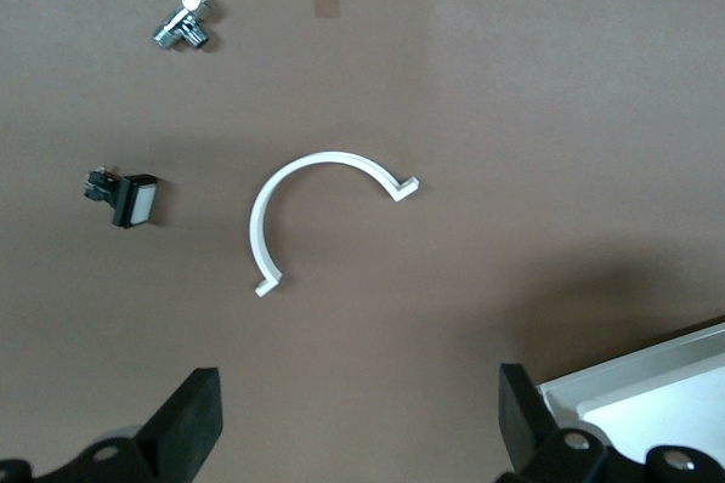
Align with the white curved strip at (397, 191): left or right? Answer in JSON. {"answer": "right"}
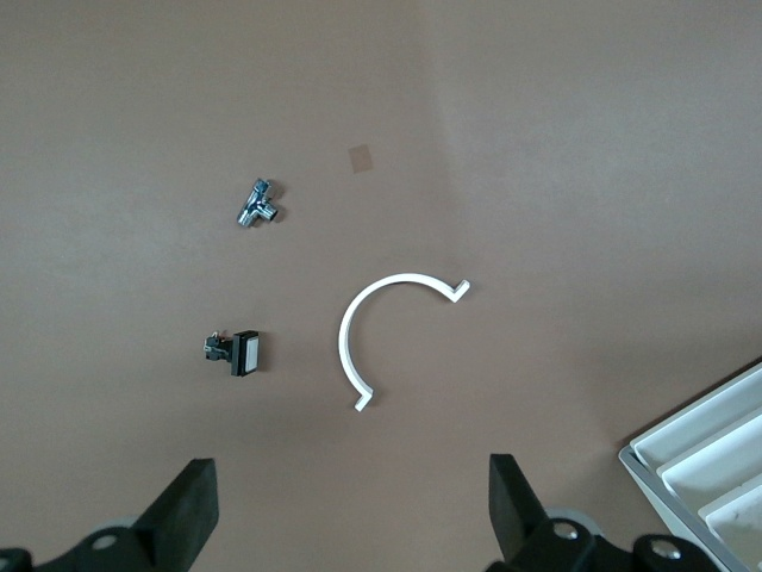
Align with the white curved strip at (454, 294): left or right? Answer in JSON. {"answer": "right"}
